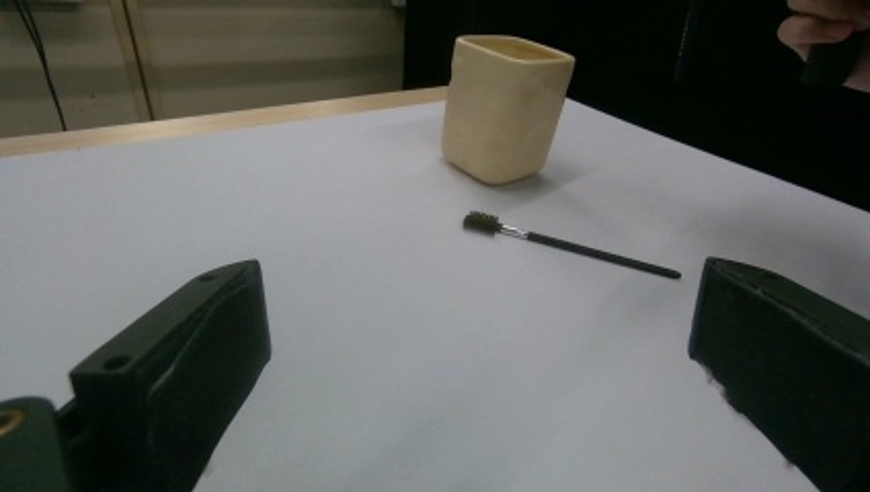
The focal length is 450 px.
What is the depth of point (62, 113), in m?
1.174
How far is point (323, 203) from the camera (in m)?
0.337
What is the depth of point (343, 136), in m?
0.444
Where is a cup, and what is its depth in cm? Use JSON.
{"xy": [505, 107], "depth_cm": 35.1}
